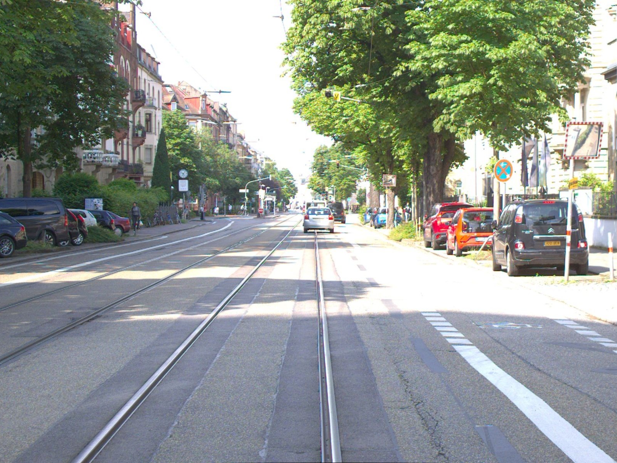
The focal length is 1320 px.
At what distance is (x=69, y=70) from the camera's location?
46611 mm

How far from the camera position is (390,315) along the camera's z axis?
1806cm

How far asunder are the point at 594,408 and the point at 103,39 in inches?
1759

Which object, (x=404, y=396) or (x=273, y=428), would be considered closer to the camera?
(x=273, y=428)

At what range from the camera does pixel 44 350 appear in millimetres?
13364

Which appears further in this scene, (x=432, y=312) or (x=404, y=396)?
(x=432, y=312)

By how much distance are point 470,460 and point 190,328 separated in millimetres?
8145

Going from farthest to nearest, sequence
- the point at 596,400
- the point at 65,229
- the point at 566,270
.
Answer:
the point at 65,229 → the point at 566,270 → the point at 596,400

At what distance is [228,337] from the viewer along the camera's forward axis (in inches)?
581

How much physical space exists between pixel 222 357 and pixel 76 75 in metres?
42.0

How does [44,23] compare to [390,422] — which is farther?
[44,23]

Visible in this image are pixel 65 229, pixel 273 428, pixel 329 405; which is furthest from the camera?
pixel 65 229

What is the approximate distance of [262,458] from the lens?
25.7ft

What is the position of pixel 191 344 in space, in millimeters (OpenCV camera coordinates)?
(-1202, 1152, 13549)

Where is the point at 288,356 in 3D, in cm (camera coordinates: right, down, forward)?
(-20, 121, 1293)

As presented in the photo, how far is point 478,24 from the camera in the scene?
115 ft

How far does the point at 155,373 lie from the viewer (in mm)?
11741

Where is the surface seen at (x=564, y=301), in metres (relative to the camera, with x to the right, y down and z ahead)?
(4.17, 1.13, 21.43)

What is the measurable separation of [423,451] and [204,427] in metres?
1.64

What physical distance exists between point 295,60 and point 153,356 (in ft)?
151

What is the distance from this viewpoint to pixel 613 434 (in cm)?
885

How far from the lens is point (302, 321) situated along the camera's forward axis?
54.6 feet

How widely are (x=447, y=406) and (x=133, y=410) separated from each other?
2.34m
